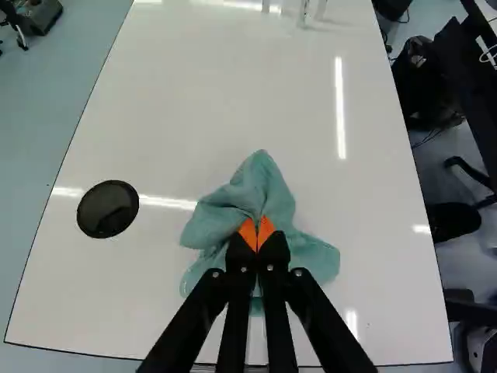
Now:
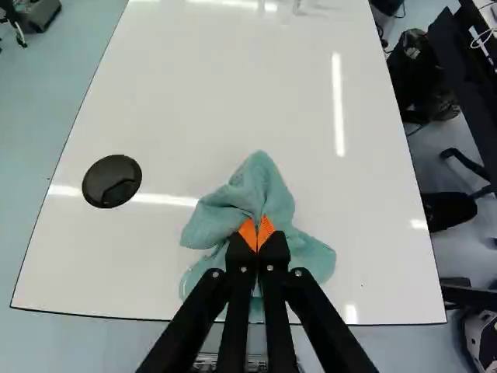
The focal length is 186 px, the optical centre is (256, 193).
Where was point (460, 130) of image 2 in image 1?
[464, 138]
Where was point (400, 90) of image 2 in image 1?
[404, 98]
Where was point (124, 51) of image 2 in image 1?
[123, 67]
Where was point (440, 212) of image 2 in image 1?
[444, 223]
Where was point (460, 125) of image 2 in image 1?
[464, 133]
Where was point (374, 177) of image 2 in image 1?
[382, 205]
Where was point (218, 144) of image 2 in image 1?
[219, 168]
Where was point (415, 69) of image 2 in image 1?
[420, 77]
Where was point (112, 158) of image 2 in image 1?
[109, 183]
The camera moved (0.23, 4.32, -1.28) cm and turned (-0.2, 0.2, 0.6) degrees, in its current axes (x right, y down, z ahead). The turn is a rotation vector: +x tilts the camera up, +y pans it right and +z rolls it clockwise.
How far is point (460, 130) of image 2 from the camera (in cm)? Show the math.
Match in image 1: (464, 138)
Lens distortion: too large to triangulate
Depth by eye ≈ 133.2 cm
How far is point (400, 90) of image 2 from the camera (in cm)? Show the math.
Match in image 1: (404, 98)
Lens distortion: small
Without the rotation = (404, 98) rotated by (0.2, -0.2, -0.6) degrees = (402, 96)
Shift in y = 96 − 90 = 6 px, too small to triangulate
Depth by eye ≈ 114.6 cm
